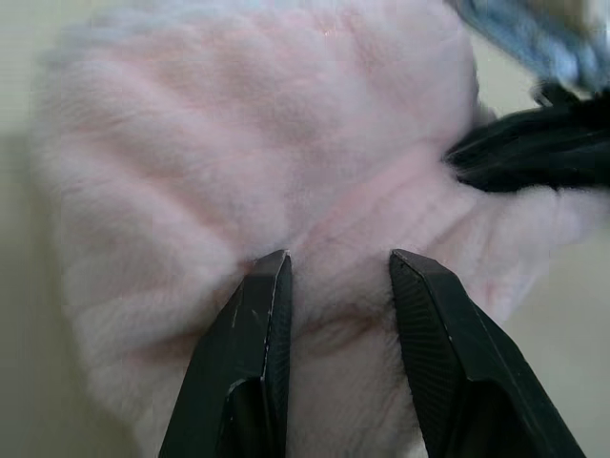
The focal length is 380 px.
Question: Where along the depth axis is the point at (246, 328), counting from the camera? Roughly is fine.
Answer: 7 centimetres

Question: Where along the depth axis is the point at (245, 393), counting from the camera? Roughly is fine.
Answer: 6 centimetres

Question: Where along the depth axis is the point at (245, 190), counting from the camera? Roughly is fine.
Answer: 9 centimetres

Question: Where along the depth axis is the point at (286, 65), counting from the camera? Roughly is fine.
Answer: 9 centimetres

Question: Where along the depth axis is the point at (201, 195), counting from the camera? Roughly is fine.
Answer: 8 centimetres

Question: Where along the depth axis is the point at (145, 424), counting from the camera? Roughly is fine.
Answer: 7 centimetres

